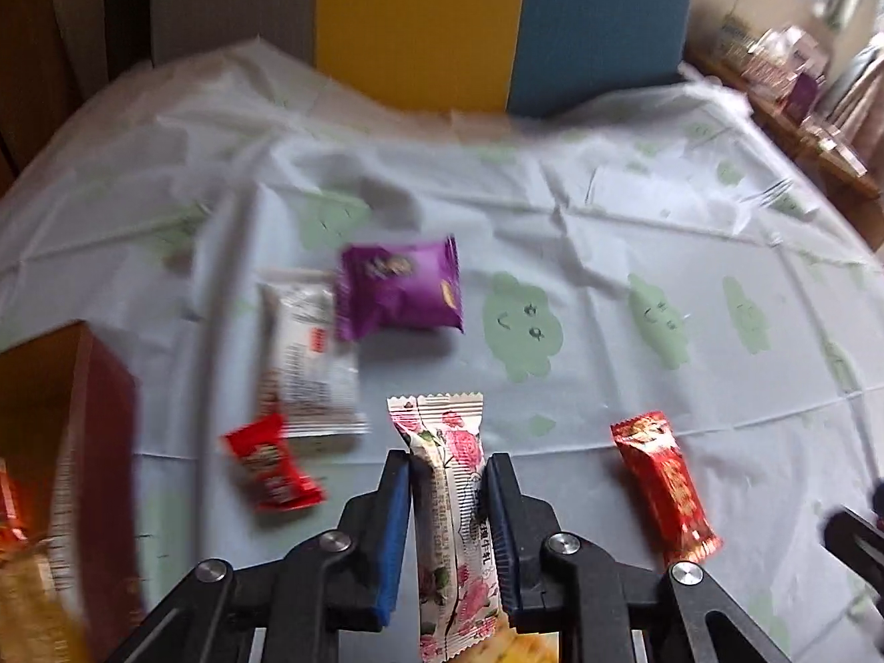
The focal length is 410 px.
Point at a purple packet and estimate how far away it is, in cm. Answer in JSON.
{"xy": [399, 290], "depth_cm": 18.7}
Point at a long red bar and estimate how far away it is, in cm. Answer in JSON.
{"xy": [666, 487], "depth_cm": 16.5}
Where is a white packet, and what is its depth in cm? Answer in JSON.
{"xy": [309, 362], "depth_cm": 17.7}
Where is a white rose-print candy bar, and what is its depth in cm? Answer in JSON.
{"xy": [455, 524], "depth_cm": 10.4}
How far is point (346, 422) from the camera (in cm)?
17.4
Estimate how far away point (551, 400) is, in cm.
19.7
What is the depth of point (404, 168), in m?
0.274
